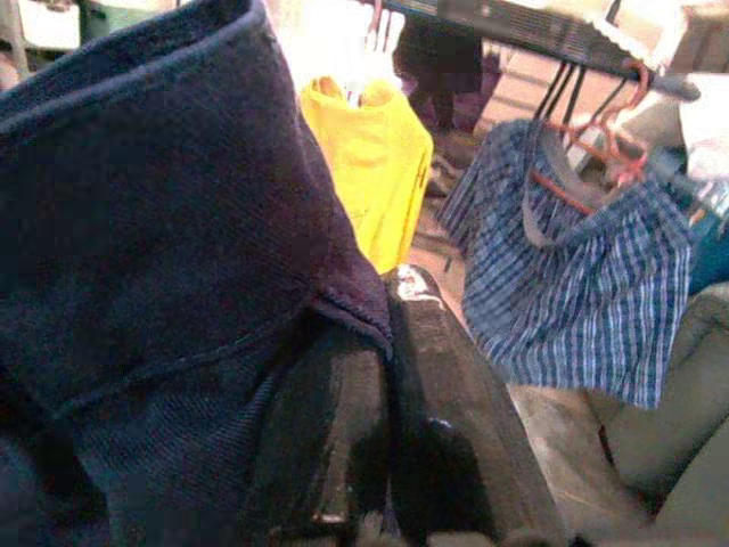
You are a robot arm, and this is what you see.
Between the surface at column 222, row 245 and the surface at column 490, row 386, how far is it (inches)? Roughly 1.6 inches in a straight line.
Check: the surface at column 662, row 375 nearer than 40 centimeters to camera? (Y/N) N.
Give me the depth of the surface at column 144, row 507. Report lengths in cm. Its depth is about 7.3 centimeters.
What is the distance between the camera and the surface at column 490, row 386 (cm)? 6.1 centimeters.
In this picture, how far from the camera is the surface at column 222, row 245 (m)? I'd estimate 0.063 meters.
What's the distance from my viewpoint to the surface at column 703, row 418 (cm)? It's 85.0 centimeters away.
